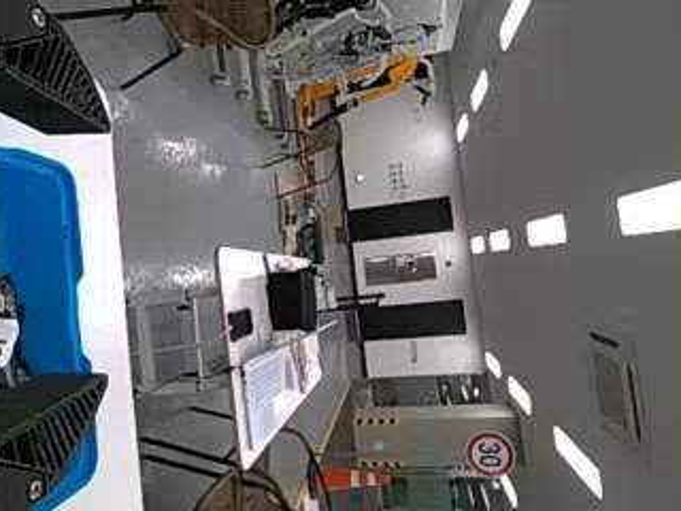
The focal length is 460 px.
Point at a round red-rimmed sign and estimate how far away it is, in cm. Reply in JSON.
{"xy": [490, 448], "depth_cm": 444.0}
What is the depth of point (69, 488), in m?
0.43
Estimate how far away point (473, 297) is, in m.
7.42
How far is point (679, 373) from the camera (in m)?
2.73
